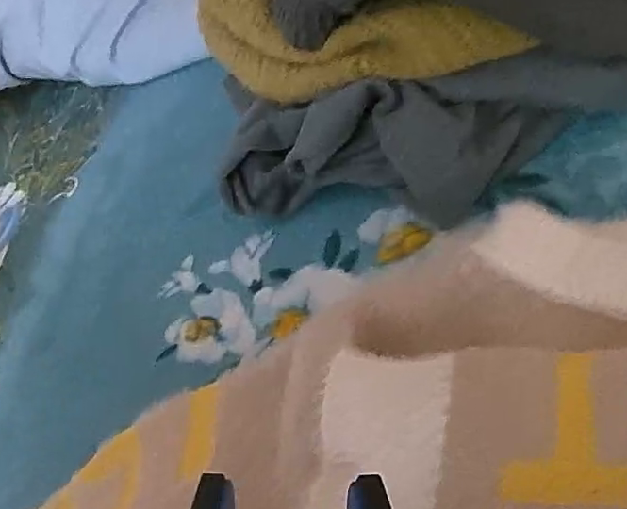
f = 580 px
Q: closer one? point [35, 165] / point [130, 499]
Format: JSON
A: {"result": "point [130, 499]"}
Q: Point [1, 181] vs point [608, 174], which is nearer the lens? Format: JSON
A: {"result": "point [608, 174]"}
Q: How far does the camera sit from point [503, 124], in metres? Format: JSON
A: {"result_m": 0.281}
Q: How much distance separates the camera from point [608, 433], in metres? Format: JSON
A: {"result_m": 0.178}
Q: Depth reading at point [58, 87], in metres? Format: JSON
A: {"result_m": 0.712}
